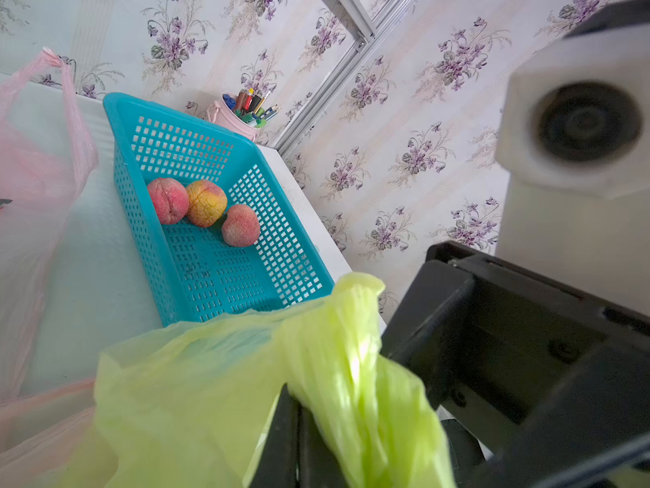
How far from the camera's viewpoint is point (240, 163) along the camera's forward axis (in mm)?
515

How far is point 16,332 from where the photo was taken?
21.4cm

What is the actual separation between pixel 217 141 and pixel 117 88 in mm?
214

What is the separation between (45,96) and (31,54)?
0.208ft

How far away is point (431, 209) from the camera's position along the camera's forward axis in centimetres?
75.1

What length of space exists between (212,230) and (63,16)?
342mm

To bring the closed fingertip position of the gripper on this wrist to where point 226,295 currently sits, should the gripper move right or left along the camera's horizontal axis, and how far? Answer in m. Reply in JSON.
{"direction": "left", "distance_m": 0.141}

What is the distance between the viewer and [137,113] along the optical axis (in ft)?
1.108

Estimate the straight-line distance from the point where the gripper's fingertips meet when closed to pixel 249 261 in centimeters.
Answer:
40.4

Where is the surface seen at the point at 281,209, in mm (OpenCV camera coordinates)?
(-81, -58, 484)

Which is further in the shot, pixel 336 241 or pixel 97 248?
pixel 336 241

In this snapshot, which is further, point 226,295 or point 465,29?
point 465,29

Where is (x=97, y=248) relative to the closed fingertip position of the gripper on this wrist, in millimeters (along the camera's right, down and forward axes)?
(-262, -44, 204)

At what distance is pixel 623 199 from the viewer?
84 mm

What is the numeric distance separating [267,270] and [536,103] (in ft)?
1.456

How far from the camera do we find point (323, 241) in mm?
741

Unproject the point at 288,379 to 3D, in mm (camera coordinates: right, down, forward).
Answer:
(-12, 39, 83)

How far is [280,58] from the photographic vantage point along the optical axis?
0.644m

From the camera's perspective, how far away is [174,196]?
0.353 m

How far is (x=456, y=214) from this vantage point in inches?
28.60

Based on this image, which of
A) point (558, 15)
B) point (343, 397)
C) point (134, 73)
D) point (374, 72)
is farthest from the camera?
point (374, 72)

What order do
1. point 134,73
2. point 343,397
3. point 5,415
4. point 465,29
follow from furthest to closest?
point 465,29 > point 134,73 > point 5,415 > point 343,397

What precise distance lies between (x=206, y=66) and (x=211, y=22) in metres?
0.078

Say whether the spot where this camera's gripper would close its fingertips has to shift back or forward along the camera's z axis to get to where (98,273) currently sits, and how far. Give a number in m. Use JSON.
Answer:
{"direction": "forward", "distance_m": 0.192}

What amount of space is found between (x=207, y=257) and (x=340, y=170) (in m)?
0.542

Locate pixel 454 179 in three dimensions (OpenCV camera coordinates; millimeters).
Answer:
(319, -152, 720)
